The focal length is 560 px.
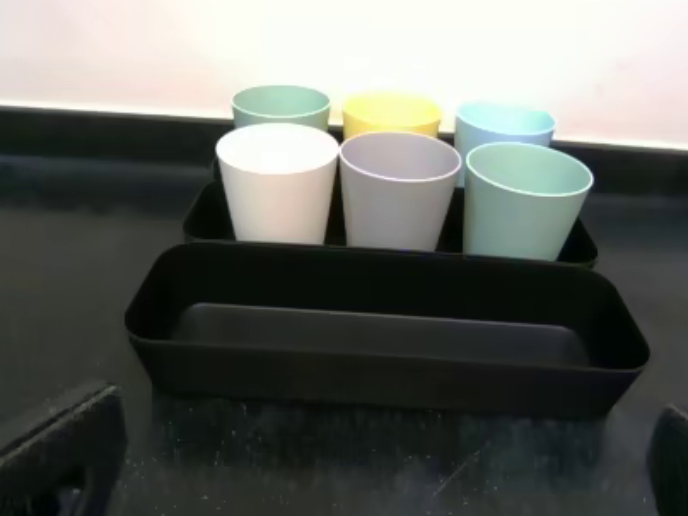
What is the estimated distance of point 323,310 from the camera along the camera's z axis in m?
0.347

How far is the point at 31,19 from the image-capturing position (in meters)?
0.465

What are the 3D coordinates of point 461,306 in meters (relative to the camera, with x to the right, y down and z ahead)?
(0.073, 0.030, 0.339)

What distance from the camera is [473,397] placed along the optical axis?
276mm

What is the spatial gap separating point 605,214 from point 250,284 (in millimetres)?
308

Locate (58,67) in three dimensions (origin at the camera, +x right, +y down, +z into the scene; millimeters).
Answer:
(-247, -165, 484)

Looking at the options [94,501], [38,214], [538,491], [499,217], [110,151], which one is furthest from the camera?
[110,151]

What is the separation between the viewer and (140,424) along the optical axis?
271mm

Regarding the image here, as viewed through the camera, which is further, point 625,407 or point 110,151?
point 110,151

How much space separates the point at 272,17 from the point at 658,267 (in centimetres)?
35.3

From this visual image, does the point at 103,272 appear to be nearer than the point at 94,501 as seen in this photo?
No

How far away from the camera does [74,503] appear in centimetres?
8.5

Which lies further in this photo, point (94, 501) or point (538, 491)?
point (538, 491)

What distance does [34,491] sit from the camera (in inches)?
2.90

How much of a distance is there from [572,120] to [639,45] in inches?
2.90

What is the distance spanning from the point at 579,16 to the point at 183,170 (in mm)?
353

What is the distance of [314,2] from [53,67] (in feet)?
0.782

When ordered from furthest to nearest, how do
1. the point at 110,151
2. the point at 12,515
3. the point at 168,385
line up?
the point at 110,151, the point at 168,385, the point at 12,515

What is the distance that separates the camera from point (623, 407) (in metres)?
0.290

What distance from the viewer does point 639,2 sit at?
1.344ft

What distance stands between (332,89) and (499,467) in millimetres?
331

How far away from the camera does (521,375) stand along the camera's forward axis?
26.4 centimetres

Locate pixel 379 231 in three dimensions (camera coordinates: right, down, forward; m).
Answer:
(0.023, -0.016, 0.342)
